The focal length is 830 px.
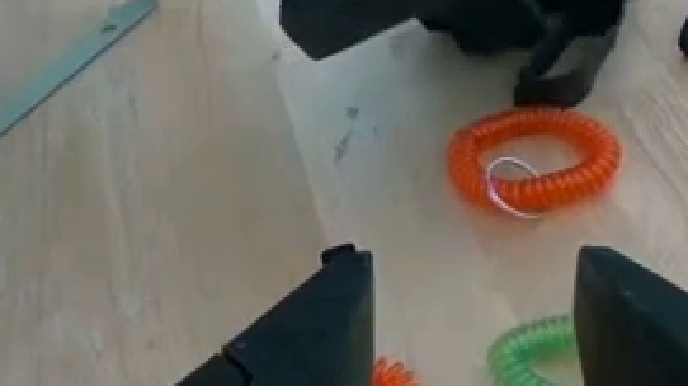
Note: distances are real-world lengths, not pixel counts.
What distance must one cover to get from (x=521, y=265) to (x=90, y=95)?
19.0 centimetres

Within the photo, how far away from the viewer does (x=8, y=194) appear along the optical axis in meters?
0.306

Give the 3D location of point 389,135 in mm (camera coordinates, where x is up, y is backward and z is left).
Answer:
(21, -298, -17)

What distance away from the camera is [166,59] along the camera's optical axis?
1.137ft

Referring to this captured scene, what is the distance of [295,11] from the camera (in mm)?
220

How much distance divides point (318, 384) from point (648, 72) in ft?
0.873

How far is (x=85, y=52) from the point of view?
0.357 metres

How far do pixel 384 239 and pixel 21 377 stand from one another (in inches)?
4.60

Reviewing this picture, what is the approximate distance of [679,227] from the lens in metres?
0.252

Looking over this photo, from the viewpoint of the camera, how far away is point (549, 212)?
26.4cm

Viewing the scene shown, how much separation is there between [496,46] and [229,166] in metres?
0.111

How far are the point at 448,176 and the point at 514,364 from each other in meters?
0.076

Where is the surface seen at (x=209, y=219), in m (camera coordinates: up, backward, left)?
(-0.009, -0.283, 0.045)

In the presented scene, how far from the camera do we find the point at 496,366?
22.8 centimetres

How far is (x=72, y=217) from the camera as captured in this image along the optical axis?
29.4 cm

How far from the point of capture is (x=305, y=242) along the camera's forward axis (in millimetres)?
271

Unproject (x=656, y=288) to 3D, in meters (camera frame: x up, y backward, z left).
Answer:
(-0.011, -0.089, -0.035)
